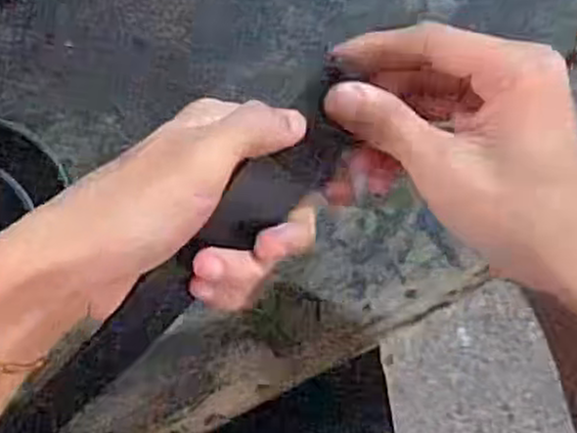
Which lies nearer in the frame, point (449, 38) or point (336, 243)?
point (449, 38)

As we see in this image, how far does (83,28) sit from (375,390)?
31.0 centimetres

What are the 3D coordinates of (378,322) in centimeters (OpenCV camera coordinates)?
(4.9, 5.7, 42.0)

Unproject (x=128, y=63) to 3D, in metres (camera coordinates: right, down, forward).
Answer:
(-0.093, -0.089, 0.420)

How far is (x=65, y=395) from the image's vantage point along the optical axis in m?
0.38

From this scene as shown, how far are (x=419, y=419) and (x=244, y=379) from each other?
0.86 m

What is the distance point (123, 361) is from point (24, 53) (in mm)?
179

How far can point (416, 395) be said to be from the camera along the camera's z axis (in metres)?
1.20

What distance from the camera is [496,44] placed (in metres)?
0.28

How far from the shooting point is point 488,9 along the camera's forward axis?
1.464 feet

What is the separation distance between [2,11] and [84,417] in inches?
8.90

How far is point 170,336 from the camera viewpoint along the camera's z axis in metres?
0.40

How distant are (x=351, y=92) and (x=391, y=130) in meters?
0.02

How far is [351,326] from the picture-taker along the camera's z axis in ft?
1.37

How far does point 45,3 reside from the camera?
1.344 ft

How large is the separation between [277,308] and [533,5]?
0.23 metres

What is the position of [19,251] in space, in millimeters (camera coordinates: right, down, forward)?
(-96, 12, 260)

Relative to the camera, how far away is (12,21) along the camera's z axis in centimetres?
40.3

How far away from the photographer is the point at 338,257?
1.359ft

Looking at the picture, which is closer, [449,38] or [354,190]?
[449,38]
